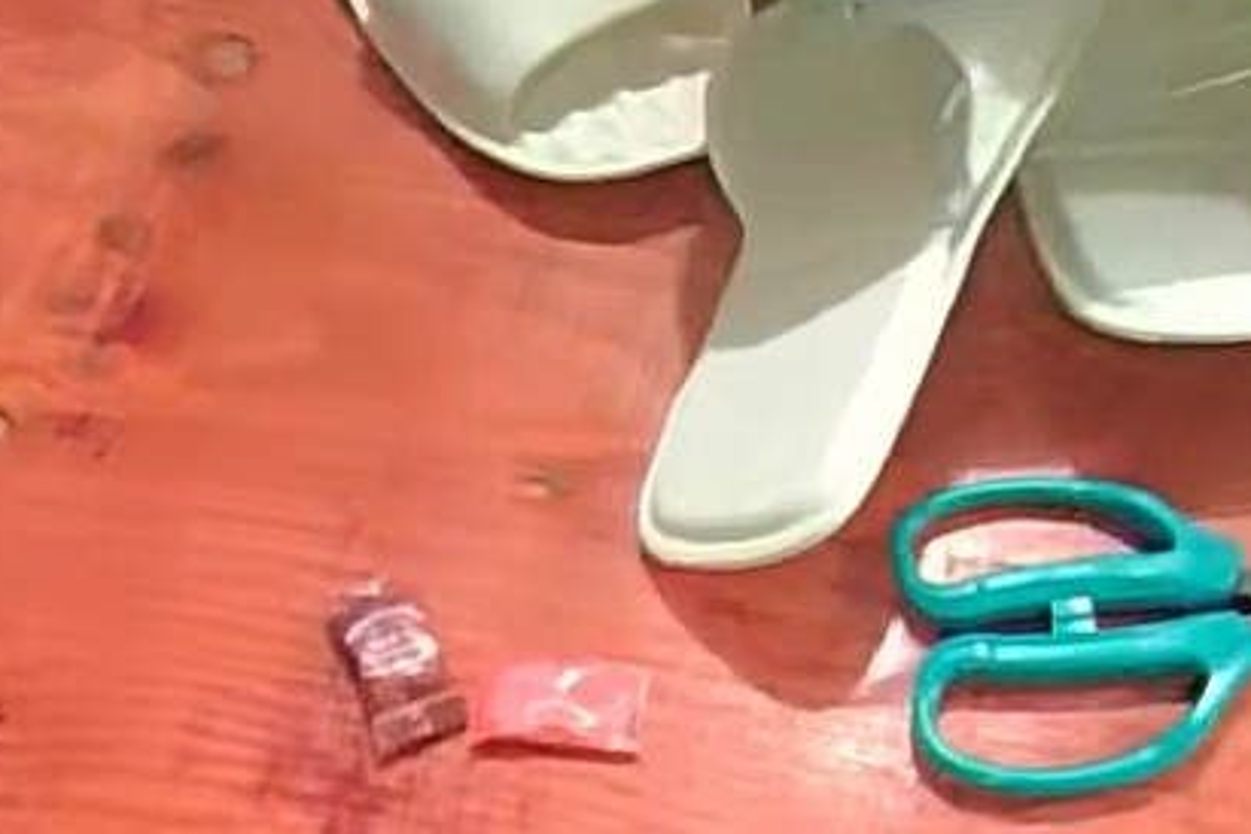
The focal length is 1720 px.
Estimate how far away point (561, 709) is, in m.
0.41
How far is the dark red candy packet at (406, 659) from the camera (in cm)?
42.4
